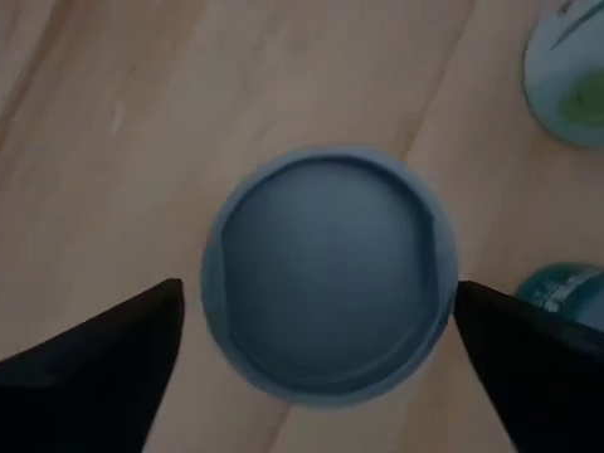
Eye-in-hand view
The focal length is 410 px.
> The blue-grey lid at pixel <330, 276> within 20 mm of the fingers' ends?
yes
